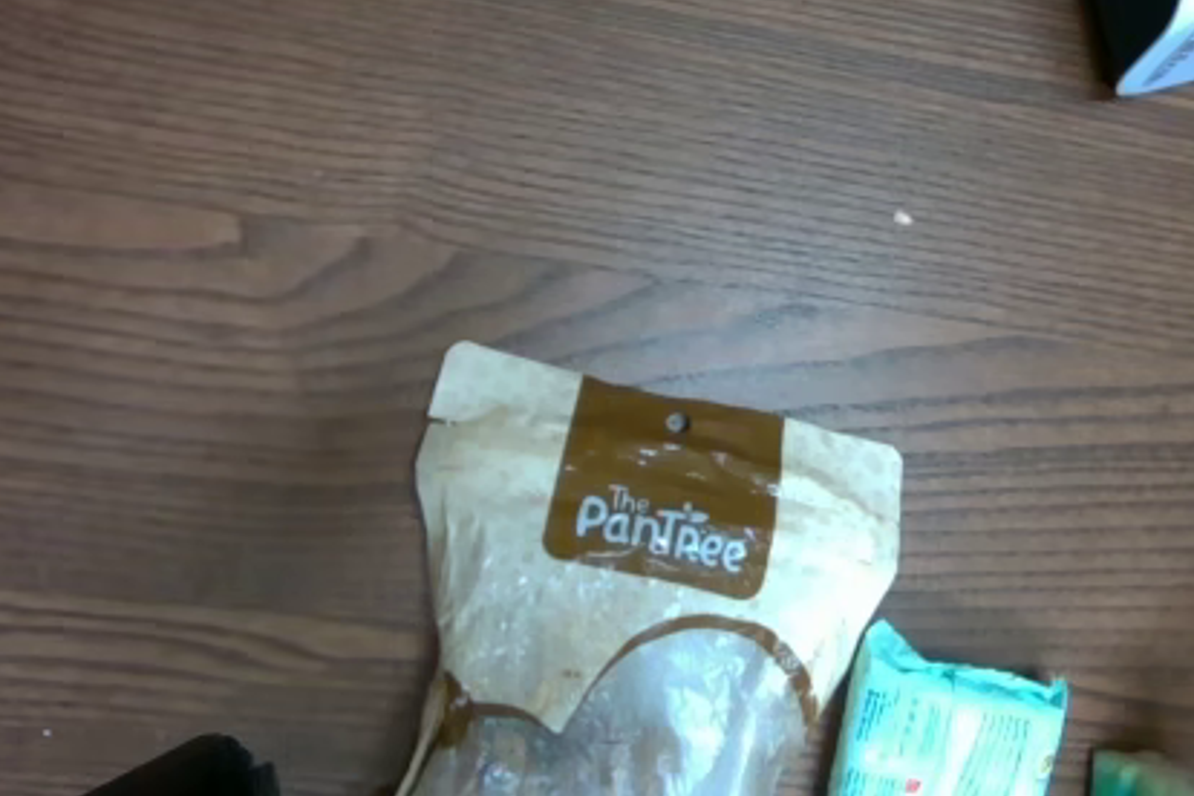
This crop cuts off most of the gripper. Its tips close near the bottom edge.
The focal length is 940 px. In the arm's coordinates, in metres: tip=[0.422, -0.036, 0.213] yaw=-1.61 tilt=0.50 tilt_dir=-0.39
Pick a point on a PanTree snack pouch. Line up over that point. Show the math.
PanTree snack pouch: pixel (667, 532)
Where the gripper would land: (593, 582)
Gap right in the image: about 0.022 m
Gap up in the image: about 0.015 m
Image right, in the arm's axes = (cos(yaw), sin(yaw)) = (cos(-1.61), sin(-1.61)) = (-0.039, -0.999)
Image up, in the arm's axes = (-sin(yaw), cos(yaw)) = (0.999, -0.039)
Move = gap right * image right + gap up * image up = 0.022 * (-0.039, -0.999) + 0.015 * (0.999, -0.039) = (0.014, -0.023) m
New position = tip + move = (0.422, -0.036) + (0.014, -0.023) = (0.436, -0.059) m
Length of the move = sqrt(0.014^2 + (-0.023)^2) = 0.027 m
Lined up before the move (within 0.02 m)? 0.027 >= 0.02, so no
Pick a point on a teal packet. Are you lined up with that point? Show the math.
Teal packet: pixel (950, 739)
Where the gripper would land: (593, 582)
Gap right in the image: about 0.116 m
Gap up in the image: about -0.052 m
Image right, in the arm's axes = (cos(yaw), sin(yaw)) = (cos(-1.61), sin(-1.61)) = (-0.039, -0.999)
Image up, in the arm's axes = (-sin(yaw), cos(yaw)) = (0.999, -0.039)
Move = gap right * image right + gap up * image up = 0.116 * (-0.039, -0.999) + (-0.052) * (0.999, -0.039) = (-0.056, -0.114) m
New position = tip + move = (0.422, -0.036) + (-0.056, -0.114) = (0.366, -0.150) m
Length of the move = sqrt((-0.056)^2 + (-0.114)^2) = 0.127 m
Lined up (within 0.02 m)? 0.127 >= 0.02, so no
